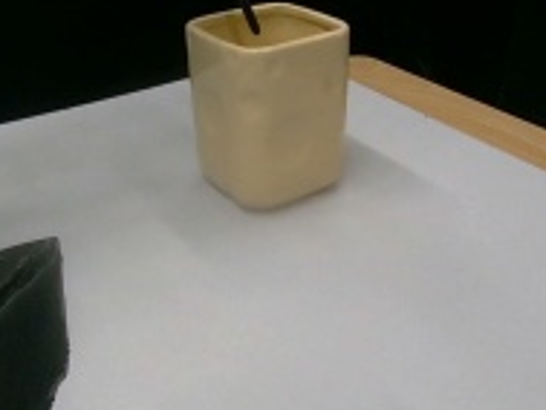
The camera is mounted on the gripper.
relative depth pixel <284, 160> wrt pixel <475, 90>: -1300 millimetres
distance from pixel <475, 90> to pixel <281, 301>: 1496 millimetres
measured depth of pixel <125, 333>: 321 millimetres
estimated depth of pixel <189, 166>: 472 millimetres
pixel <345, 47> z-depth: 383 millimetres
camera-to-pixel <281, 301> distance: 340 millimetres
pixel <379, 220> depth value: 404 millimetres
